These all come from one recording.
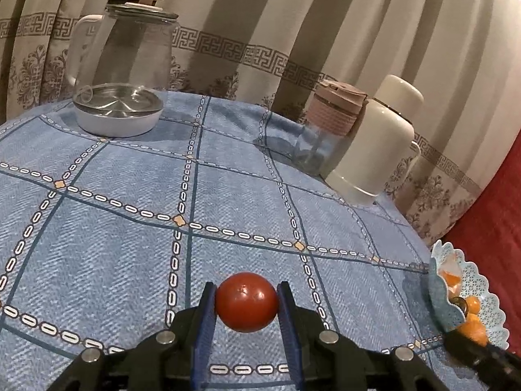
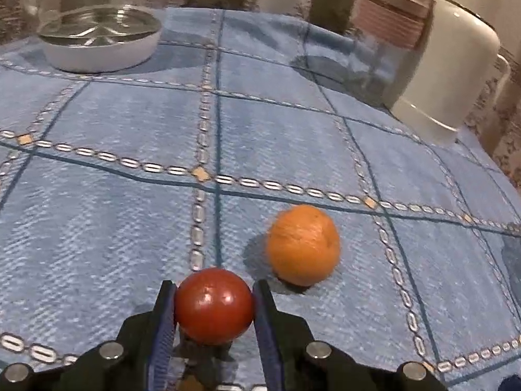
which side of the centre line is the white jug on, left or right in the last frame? Right
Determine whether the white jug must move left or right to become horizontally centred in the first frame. Left
